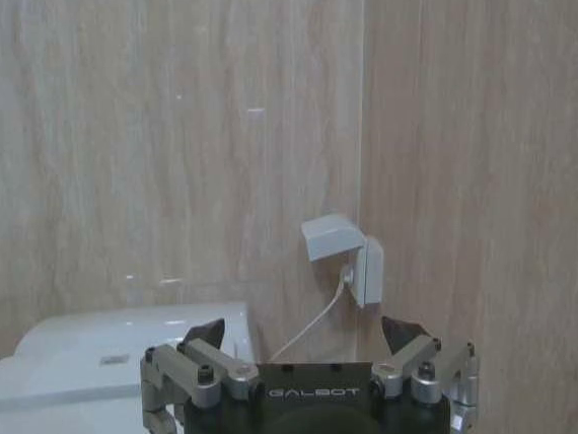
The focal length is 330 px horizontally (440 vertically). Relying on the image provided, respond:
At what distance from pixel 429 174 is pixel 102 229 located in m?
0.666

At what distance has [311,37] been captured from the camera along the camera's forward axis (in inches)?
28.57

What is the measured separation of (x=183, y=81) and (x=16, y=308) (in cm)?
52.9

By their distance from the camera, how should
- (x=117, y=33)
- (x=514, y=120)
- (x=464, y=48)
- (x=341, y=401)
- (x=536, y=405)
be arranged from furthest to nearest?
(x=117, y=33)
(x=464, y=48)
(x=514, y=120)
(x=536, y=405)
(x=341, y=401)

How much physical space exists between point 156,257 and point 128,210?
98 mm

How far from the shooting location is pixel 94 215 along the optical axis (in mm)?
720

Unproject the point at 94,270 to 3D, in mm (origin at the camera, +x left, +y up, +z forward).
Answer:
(434, -89, 736)

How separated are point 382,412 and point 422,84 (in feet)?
1.585

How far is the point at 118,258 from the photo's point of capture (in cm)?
73.8

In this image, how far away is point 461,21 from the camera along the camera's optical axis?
0.432 m

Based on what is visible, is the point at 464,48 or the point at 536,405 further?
the point at 464,48

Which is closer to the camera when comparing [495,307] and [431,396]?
[431,396]

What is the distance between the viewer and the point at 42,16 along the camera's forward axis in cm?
66.6

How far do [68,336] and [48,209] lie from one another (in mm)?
240

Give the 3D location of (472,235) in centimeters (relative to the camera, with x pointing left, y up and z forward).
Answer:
(-23.2, -1.8, 41.4)

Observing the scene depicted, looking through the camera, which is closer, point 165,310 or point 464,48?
point 464,48

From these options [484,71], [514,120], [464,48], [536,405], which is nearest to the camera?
[536,405]

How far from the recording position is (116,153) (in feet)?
2.324

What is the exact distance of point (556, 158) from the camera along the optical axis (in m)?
0.304

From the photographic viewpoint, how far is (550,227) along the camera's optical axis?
12.17 inches

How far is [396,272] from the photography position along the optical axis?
0.602 metres

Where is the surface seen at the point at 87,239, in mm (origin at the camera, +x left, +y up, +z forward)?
(442, -38, 725)

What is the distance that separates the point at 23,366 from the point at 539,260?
706 mm
